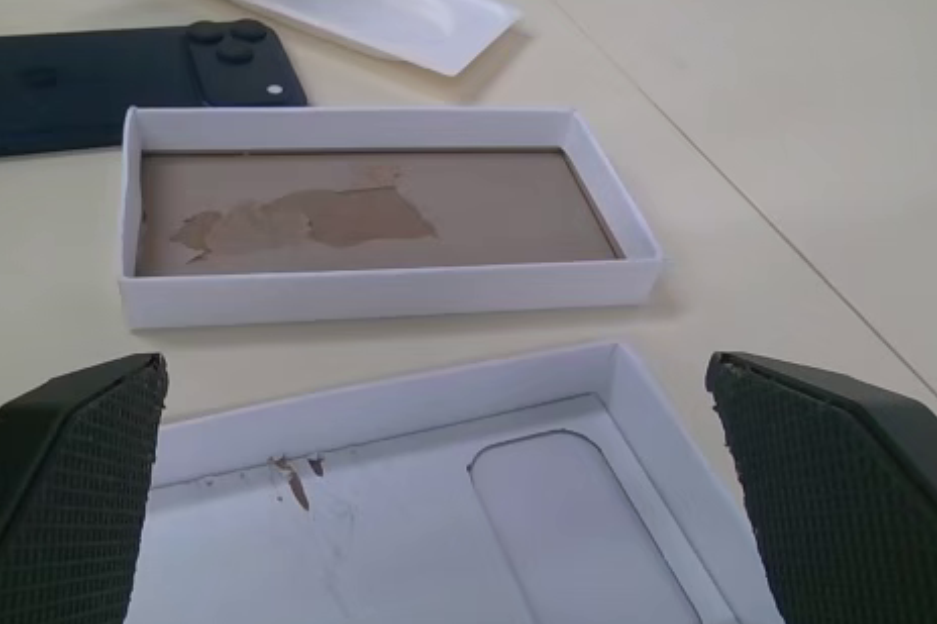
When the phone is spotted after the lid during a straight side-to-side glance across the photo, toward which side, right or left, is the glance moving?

left

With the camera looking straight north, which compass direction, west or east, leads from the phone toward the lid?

east

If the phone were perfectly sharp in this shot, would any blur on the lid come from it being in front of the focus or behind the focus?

in front of the focus

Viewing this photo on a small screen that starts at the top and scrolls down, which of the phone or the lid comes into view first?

the phone

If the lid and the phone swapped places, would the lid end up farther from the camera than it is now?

yes

